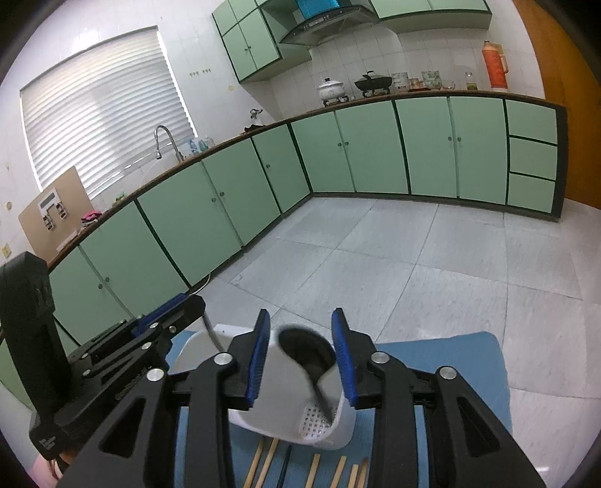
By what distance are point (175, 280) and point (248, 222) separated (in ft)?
2.157

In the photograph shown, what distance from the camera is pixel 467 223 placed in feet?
3.634

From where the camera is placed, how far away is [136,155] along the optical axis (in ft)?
4.350

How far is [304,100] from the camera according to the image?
6.615ft

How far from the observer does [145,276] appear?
44.95 inches

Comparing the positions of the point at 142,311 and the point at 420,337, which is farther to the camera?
the point at 142,311

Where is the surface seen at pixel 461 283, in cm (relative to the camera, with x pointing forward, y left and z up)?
(82.4, -70.0, -12.5)

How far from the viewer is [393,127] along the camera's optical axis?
1257 millimetres

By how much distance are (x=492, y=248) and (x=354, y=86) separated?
1741 mm

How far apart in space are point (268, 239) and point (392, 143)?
1.133m

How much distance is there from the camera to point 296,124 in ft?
5.589

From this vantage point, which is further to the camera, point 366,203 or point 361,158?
point 366,203

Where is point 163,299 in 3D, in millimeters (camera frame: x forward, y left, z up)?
(1243, 857, -278)

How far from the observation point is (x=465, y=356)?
0.201 metres

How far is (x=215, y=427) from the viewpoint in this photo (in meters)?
0.045

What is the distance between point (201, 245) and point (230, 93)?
5.162ft

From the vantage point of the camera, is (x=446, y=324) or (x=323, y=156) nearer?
(x=446, y=324)

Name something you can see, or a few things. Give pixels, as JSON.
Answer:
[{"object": "white utensil holder", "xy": [286, 405]}, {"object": "black spoon", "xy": [308, 353]}]
